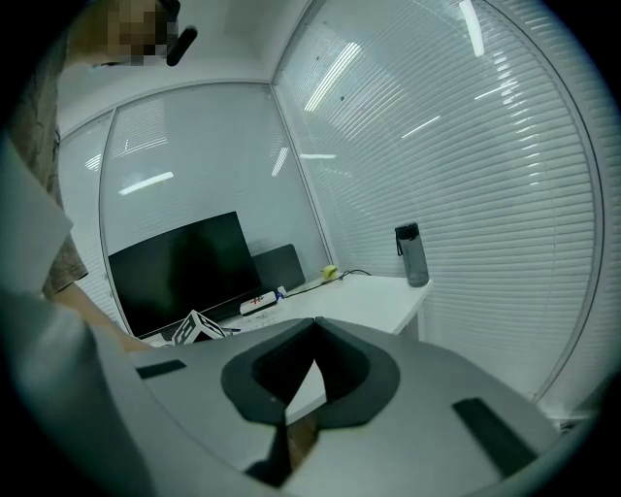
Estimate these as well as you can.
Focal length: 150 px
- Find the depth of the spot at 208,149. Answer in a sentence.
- The depth is 25.5 inches.
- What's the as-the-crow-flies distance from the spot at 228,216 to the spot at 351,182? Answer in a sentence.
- That's roughly 22.5 inches.
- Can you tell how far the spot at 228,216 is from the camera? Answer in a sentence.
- The spot at 228,216 sits about 22.5 inches away.
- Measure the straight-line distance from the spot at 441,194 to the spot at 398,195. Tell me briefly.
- 6.0 inches
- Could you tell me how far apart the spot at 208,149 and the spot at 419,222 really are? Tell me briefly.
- Around 43.5 inches, point to point.
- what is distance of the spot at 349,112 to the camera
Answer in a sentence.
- I'd estimate 19.3 inches.
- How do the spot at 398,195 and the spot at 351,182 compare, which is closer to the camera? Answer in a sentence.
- The closer one is the spot at 398,195.
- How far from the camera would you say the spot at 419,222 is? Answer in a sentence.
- The camera is 17.6 inches from the spot at 419,222.
